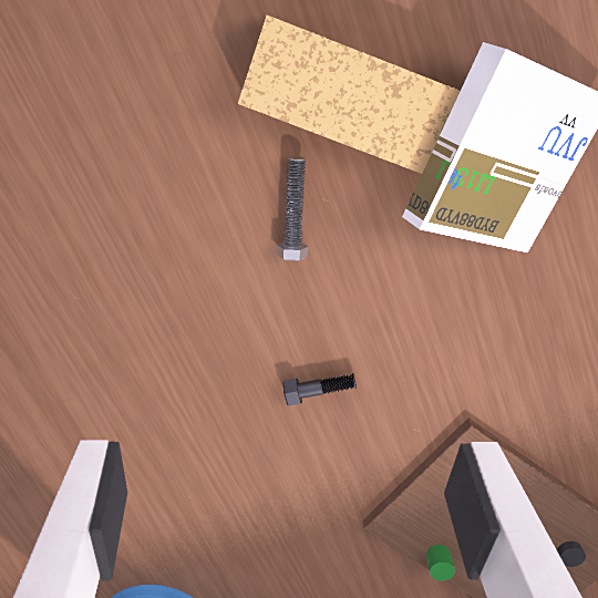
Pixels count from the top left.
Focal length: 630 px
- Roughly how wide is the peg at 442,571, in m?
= 0.016
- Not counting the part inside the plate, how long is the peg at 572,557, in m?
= 0.006
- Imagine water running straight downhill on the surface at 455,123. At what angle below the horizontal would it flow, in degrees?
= 60
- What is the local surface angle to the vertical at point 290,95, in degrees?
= 90
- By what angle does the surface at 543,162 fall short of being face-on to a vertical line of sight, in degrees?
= 30
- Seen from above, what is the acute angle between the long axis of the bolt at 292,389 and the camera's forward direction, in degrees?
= 73
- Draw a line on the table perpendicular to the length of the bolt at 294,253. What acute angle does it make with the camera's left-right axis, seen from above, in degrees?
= 0
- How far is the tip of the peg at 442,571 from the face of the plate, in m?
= 0.015
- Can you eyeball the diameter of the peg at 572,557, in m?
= 0.016
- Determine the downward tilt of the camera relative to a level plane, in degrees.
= 67
